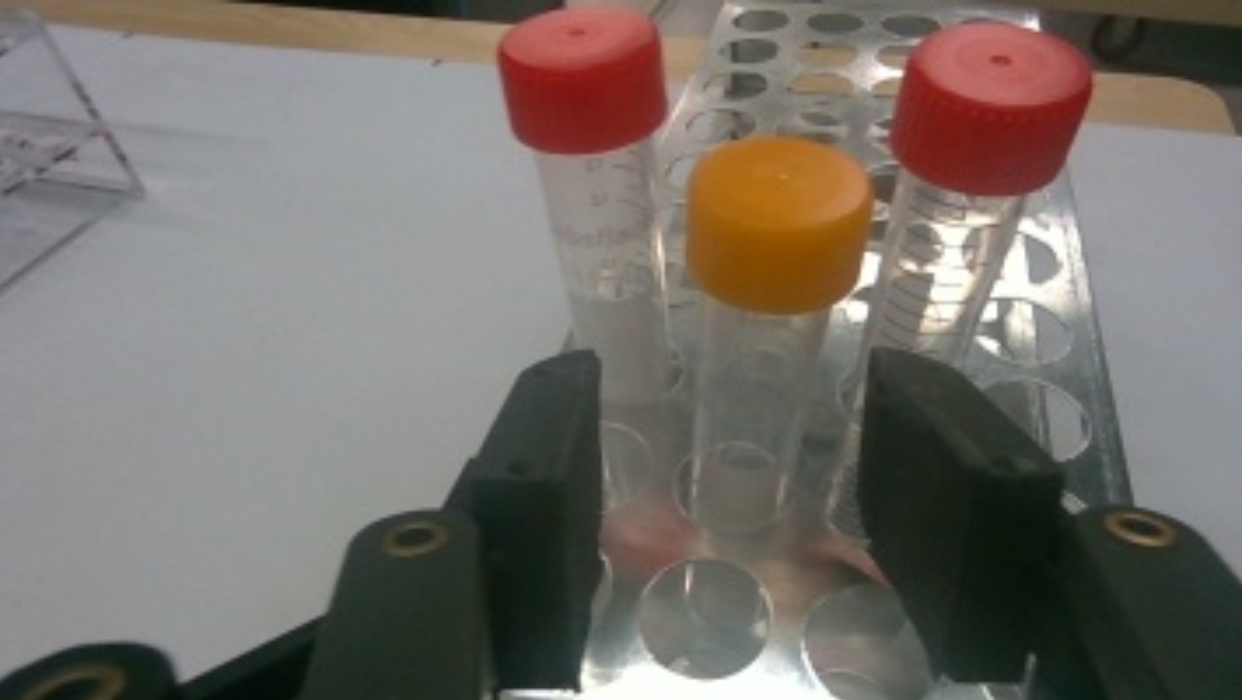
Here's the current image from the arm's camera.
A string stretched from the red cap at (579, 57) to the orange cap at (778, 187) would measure 0.030 meters.
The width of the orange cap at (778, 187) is 0.019 meters.
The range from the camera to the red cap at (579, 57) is 0.091 meters.
